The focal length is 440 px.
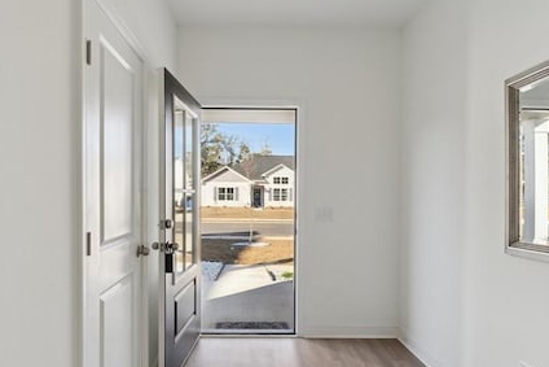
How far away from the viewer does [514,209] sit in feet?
7.27

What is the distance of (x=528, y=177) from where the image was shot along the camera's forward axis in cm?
214

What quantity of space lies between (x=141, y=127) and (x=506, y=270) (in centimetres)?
208

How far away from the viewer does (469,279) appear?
264 centimetres

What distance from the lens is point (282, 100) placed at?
12.1 ft

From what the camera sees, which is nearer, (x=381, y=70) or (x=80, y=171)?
(x=80, y=171)

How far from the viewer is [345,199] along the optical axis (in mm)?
3729

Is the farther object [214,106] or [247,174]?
[247,174]

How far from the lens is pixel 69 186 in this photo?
1.46 m

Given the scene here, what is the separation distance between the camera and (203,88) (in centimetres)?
366

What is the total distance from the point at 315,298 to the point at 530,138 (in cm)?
212

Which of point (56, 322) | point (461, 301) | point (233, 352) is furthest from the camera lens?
point (233, 352)

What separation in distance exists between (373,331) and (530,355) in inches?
67.4

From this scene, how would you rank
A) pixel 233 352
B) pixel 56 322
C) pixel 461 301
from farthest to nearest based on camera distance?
pixel 233 352
pixel 461 301
pixel 56 322

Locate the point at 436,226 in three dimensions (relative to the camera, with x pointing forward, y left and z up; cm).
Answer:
(308, -111, -30)

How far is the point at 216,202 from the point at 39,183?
3.49 m

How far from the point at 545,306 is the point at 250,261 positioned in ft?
11.1

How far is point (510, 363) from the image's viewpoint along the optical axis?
222cm

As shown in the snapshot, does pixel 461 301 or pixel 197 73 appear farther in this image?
pixel 197 73

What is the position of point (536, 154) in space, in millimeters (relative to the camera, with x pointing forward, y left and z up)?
(2093, -1200, 128)

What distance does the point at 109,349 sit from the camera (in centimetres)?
186

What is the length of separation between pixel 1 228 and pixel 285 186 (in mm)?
3848

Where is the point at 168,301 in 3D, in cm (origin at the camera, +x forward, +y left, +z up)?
(259, 64, -71)
